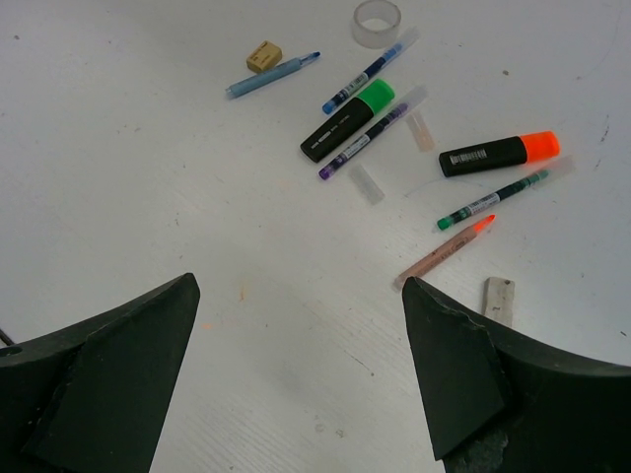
Input: the depth at the tabletop at <128, 197>, in cm? Format: JSON
Output: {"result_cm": 35.1}
Input: the depth at the spot at pixel <299, 44>, in cm? Format: JSON
Output: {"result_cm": 41.0}
Input: the depth at the spot at pixel <150, 37>, in cm? Format: JSON
Output: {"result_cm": 41.8}
Input: the depth at the spot at pixel <247, 48>, in cm? Format: JSON
Output: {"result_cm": 41.0}
